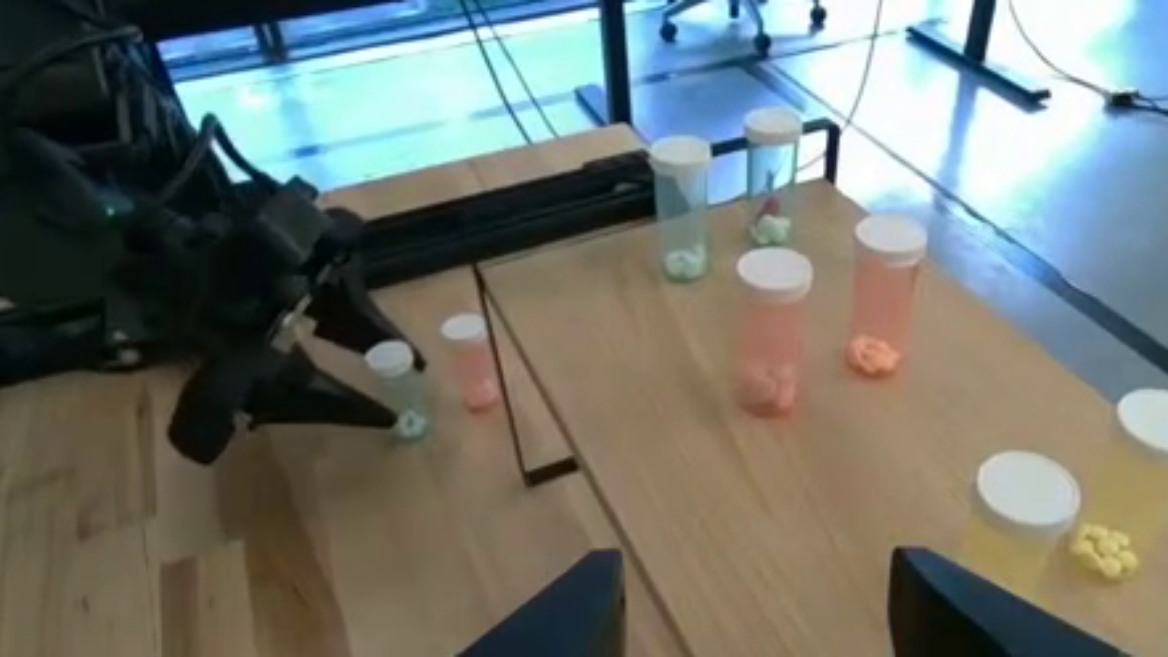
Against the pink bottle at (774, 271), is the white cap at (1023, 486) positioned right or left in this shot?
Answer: Right
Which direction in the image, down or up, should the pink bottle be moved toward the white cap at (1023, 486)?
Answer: Down
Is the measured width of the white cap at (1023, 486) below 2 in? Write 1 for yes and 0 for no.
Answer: 1
